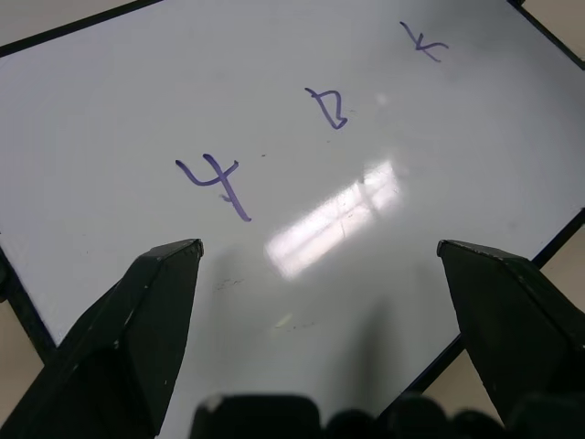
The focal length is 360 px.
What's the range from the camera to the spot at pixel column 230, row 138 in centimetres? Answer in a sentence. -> The spot at pixel column 230, row 138 is at a depth of 14.6 cm.
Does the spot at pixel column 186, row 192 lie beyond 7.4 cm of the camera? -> yes
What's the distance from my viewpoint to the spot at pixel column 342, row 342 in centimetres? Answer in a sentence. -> From where the picture was taken, the spot at pixel column 342, row 342 is about 12.2 cm away.
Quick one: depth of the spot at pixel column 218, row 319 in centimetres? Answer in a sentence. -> From where the picture was taken, the spot at pixel column 218, row 319 is about 11.7 cm away.
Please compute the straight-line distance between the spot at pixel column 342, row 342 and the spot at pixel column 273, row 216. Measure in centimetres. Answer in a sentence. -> The vector from the spot at pixel column 342, row 342 to the spot at pixel column 273, row 216 has a length of 5.2 cm.
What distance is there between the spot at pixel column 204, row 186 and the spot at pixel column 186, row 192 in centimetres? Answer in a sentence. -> In the real scene, the spot at pixel column 204, row 186 and the spot at pixel column 186, row 192 are separated by 0.7 cm, point to point.
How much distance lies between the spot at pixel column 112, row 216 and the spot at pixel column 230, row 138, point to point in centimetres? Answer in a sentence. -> Going straight from the spot at pixel column 112, row 216 to the spot at pixel column 230, row 138 covers 5.4 cm.
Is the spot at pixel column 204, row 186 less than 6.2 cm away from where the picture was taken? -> no
